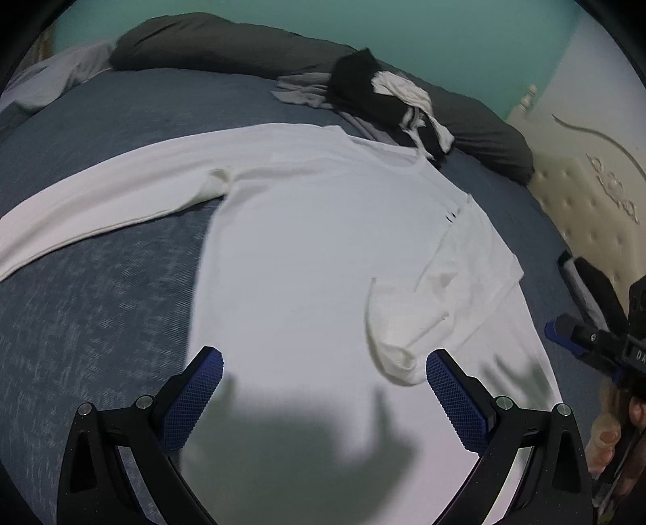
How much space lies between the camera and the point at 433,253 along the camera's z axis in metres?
0.309

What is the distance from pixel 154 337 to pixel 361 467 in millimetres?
175

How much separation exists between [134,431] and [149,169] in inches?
10.73

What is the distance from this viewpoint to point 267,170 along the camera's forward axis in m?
0.273

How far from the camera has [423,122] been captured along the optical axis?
0.559 metres

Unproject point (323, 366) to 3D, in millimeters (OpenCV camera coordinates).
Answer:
(1, 68, 179)

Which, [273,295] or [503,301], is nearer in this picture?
[273,295]

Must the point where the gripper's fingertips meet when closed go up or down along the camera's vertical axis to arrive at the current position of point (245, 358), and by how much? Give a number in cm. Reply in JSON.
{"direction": "down", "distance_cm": 2.3}

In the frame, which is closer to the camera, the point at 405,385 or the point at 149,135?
the point at 405,385

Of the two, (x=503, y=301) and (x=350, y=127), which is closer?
(x=503, y=301)

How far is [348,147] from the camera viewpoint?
1.348 ft

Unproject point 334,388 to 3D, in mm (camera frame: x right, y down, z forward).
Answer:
(8, 83, 172)

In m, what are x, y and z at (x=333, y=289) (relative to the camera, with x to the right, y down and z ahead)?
(0.010, 0.013, 0.224)

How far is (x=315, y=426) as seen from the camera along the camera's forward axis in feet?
0.494

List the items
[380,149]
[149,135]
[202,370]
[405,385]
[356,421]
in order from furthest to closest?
[380,149] → [149,135] → [405,385] → [356,421] → [202,370]

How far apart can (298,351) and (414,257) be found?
0.186 metres

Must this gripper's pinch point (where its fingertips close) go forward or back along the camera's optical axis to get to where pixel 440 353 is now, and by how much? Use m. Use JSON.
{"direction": "back", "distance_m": 0.032}

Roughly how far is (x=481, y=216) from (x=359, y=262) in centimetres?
37.8

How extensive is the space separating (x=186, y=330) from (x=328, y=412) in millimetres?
117

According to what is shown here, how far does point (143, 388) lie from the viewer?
0.407 feet

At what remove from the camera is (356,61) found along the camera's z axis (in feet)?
1.835

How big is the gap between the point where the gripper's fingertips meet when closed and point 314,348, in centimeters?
5.9

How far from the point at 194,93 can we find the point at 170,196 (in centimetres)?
42.6

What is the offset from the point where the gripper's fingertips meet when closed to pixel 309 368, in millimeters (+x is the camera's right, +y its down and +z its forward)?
(-10, 34, 44)

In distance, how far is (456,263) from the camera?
1.039ft

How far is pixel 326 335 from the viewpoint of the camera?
19.5 cm

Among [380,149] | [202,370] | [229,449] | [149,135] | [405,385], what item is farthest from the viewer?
[380,149]
